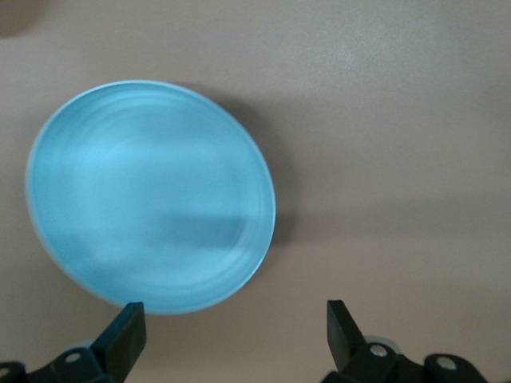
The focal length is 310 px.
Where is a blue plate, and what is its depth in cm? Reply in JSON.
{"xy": [151, 195], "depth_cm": 27.2}
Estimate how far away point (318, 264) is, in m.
0.293
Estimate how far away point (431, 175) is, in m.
0.262
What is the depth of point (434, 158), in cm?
25.7
